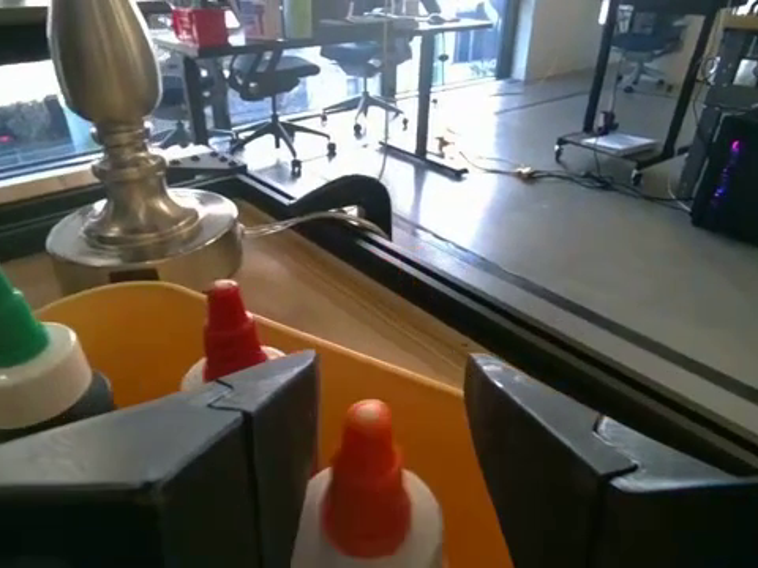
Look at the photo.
> Once the picture is given a quarter turn to the left, is the red-tipped bottle at pixel [234, 349] positioned lower or higher than the orange nozzle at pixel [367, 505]?
lower
> When a scanner sweeps this picture from top to bottom, does it reach the red-tipped bottle at pixel [234, 349] later than the orange nozzle?
no
> Leave the rightmost of the two items and take the other. Which one gets taken, the red-tipped bottle at pixel [234, 349] or the orange nozzle?
the red-tipped bottle
> If the photo were flipped upside down, which of the orange nozzle or the red-tipped bottle at pixel [234, 349] would end up nearer the top edge?
the orange nozzle
